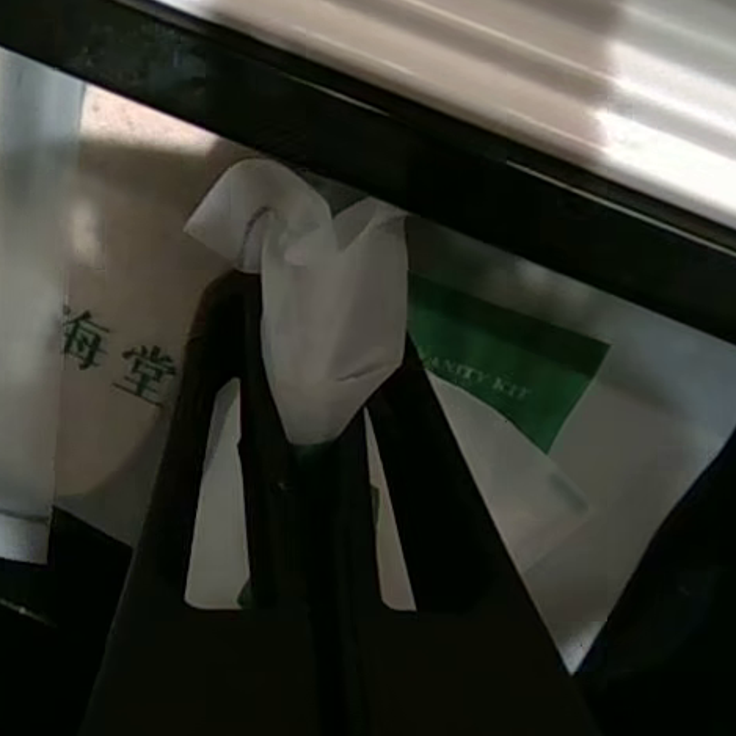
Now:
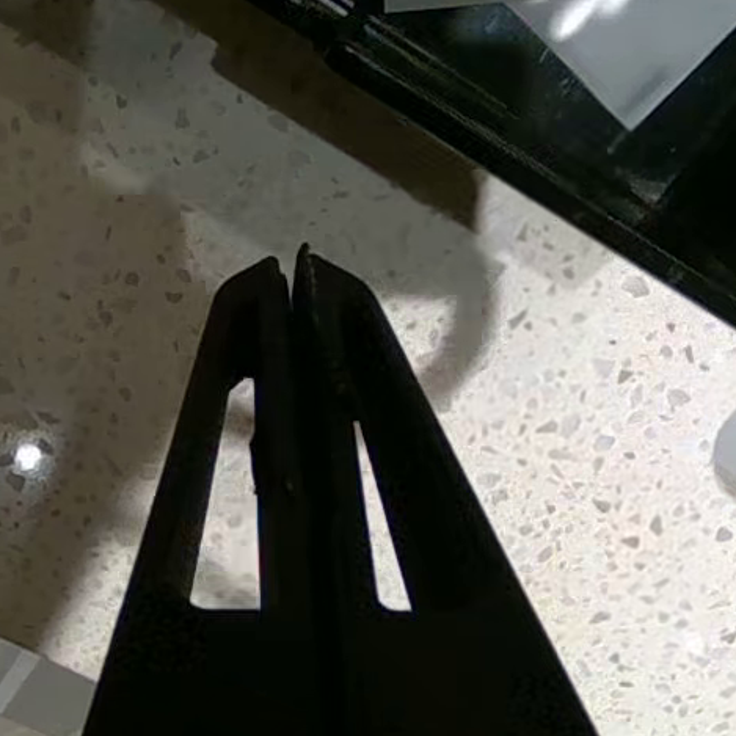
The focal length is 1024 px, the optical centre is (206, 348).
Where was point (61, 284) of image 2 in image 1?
out of view
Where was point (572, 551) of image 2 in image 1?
out of view
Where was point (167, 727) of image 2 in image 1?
on the gripper
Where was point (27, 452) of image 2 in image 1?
out of view
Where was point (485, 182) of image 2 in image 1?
out of view
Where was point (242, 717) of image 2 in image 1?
on the gripper
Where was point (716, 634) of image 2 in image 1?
out of view
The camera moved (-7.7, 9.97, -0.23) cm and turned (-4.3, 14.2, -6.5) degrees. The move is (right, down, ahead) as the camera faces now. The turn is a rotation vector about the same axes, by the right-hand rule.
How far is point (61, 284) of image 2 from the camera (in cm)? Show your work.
In image 1: out of view, so can't triangulate
Depth by eye ~ 21.9 cm
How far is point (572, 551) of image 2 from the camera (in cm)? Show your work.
In image 1: out of view, so can't triangulate
Depth by eye ~ 25.2 cm
